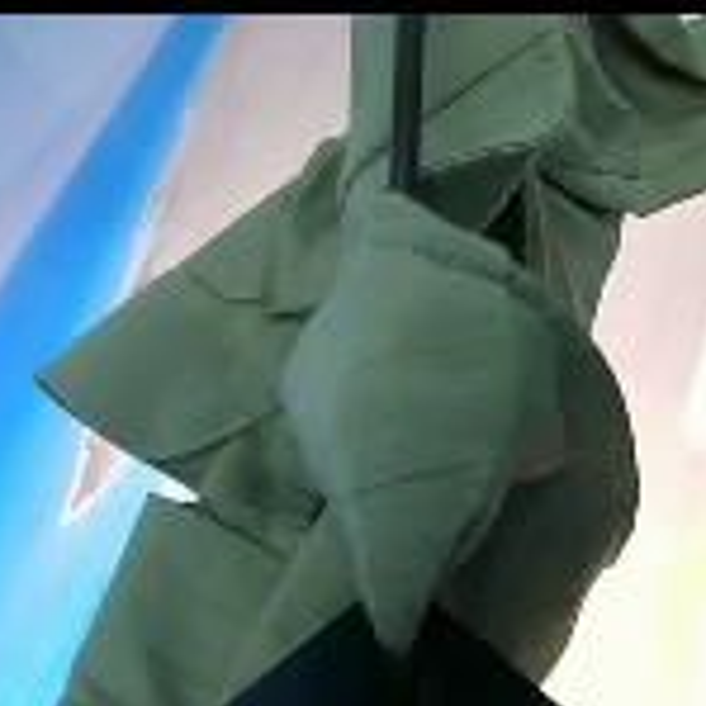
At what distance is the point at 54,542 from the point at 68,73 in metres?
0.284

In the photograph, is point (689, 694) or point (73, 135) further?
point (73, 135)

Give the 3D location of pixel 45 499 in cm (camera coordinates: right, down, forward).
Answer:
(-13.8, 6.6, 50.8)

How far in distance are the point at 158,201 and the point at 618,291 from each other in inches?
9.33

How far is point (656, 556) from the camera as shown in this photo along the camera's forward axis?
468 mm

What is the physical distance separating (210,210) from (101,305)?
7.6 centimetres

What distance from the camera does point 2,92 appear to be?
2.119 feet

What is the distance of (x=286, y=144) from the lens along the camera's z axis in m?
0.614

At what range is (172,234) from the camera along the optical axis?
58.4 centimetres

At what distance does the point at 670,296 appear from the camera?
0.542 metres

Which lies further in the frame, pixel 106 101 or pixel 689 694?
pixel 106 101

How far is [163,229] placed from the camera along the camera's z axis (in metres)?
0.585

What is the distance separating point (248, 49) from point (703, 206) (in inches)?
10.31

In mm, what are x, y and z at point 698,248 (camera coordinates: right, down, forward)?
(169, -51, 557)

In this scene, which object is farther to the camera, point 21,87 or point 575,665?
point 21,87

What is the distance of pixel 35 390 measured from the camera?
54.0cm

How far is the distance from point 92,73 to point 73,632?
0.323 m

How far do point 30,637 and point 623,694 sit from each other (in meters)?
0.245

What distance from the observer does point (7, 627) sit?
477 millimetres

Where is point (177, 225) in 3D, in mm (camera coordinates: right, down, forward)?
(-89, -65, 587)

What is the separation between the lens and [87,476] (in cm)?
51.4
